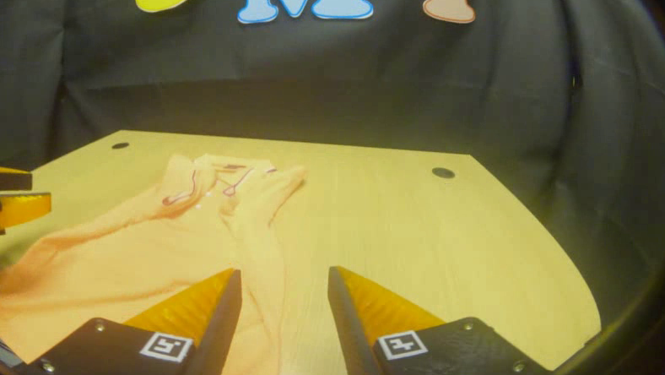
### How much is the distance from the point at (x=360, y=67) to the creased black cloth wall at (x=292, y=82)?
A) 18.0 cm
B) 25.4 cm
A)

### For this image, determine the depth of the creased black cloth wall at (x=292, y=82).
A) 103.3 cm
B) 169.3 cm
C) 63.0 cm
C)

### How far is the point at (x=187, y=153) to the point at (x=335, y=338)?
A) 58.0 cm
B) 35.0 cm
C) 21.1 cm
A)

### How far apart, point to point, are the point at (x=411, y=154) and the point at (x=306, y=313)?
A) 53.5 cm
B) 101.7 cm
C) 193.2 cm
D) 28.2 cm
A)

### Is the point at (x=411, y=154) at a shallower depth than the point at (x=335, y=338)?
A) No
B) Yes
A)

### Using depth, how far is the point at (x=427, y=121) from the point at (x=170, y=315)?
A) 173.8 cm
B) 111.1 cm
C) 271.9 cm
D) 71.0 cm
D)

